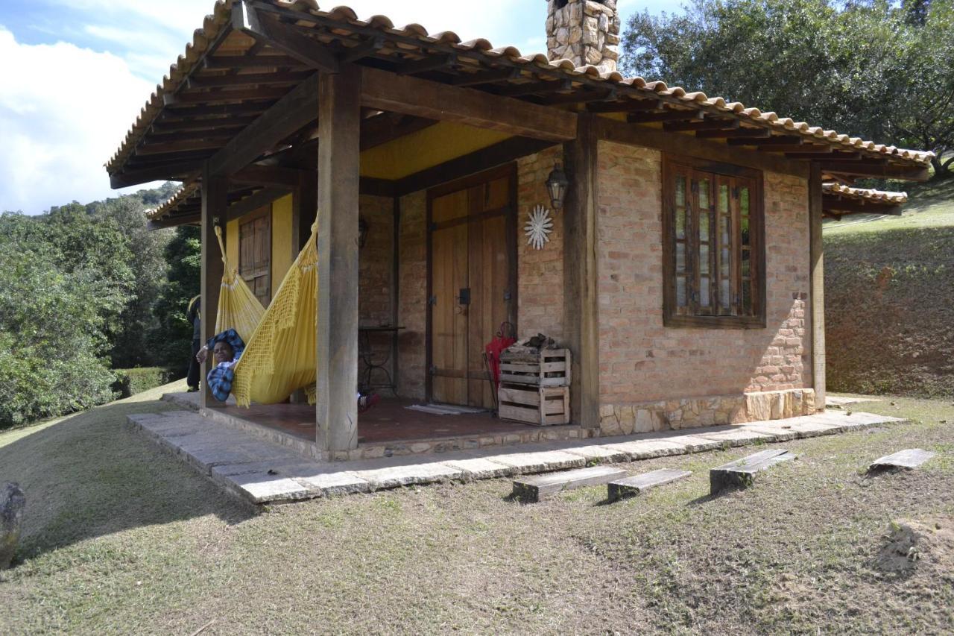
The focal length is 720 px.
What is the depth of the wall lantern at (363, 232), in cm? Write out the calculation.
Endpoints: (363, 217), (363, 247)
Real span ≈ 34.1 cm
Span in pixels = 247 - 217 = 30 px
Distance from the camera = focal length * real span / span in pixels = 720 * 34.1 / 30 = 818.4 cm
